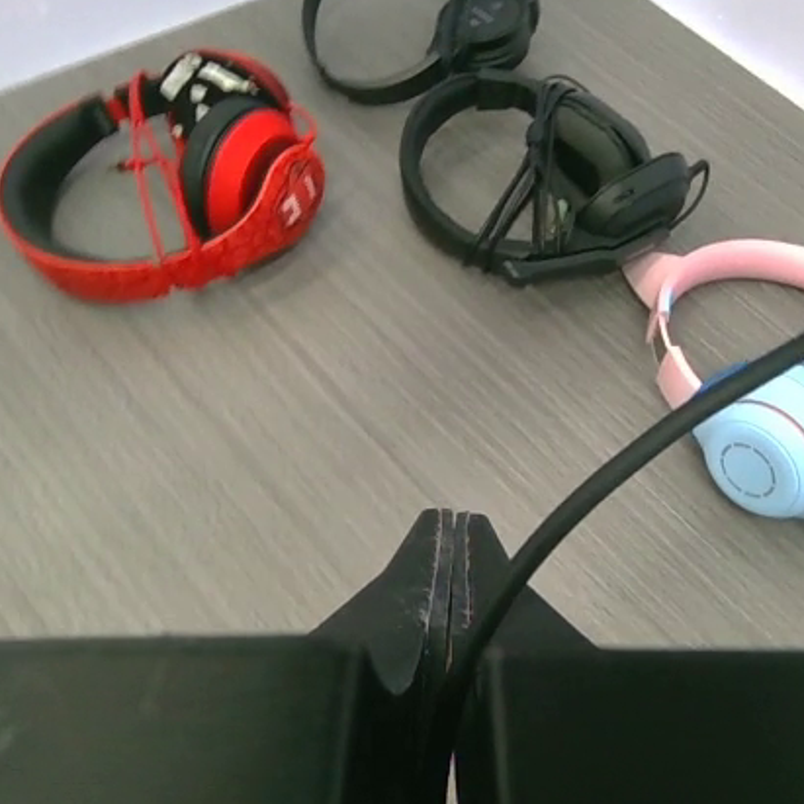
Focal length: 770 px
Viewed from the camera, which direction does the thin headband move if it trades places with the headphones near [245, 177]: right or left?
Left.

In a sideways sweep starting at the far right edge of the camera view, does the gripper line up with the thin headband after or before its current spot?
Before.

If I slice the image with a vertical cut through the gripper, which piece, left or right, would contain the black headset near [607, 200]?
Right.

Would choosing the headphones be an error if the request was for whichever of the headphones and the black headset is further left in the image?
No.

